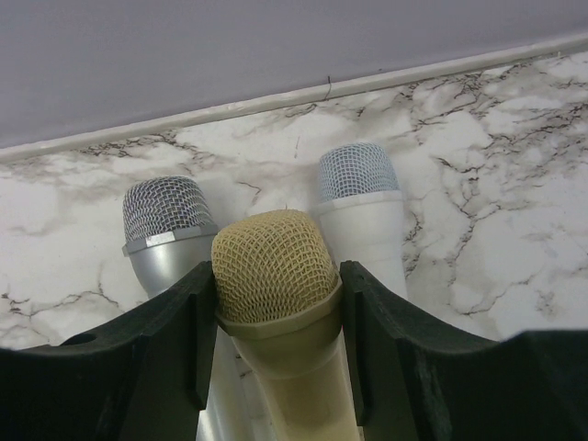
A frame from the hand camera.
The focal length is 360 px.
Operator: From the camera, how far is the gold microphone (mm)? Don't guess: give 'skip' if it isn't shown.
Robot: It's about 118 mm away.
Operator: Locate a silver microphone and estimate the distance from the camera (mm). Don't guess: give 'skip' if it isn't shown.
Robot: (165, 230), 171 mm
